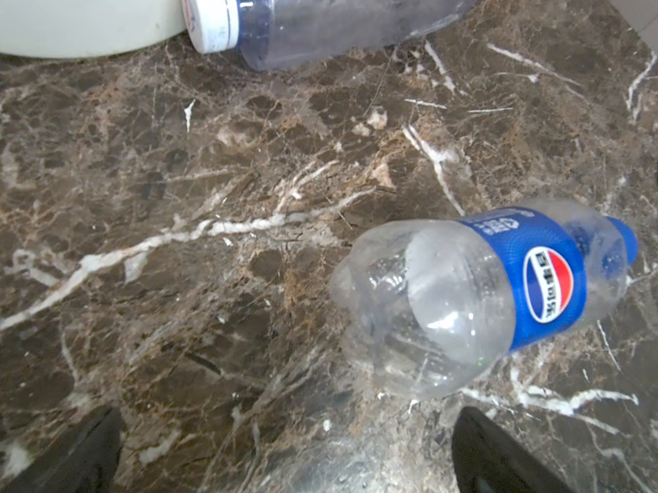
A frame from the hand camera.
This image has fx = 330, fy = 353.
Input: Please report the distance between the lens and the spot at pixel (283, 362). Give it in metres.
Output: 0.148 metres
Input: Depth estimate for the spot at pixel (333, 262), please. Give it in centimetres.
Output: 16.9 centimetres
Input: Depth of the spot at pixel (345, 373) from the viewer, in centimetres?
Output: 15.7 centimetres
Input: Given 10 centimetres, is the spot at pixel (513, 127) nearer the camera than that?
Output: no
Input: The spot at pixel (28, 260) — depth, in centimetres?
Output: 12.1 centimetres
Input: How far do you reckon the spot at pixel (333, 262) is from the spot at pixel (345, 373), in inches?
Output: 1.9 inches
